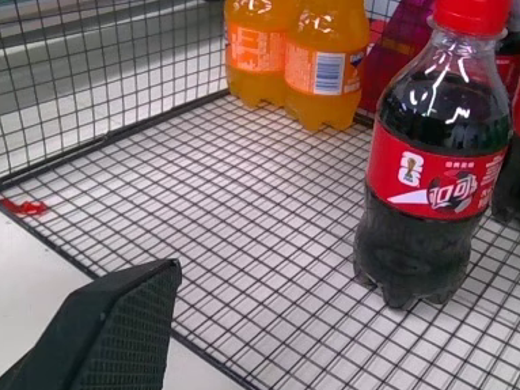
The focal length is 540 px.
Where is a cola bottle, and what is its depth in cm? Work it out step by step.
Position in the image: (435, 181)
Edge pixels: (373, 131), (503, 157)
Apparent size = √((503 − 373)² + (157 − 131)²) = 133 px
Actual size ≈ 5.8 cm
Depth = focal length × actual size ÷ apparent size = 540 × 5.8 ÷ 133 = 23.5 cm
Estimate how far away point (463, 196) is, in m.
0.24
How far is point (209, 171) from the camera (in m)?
0.37
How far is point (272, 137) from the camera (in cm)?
41.0
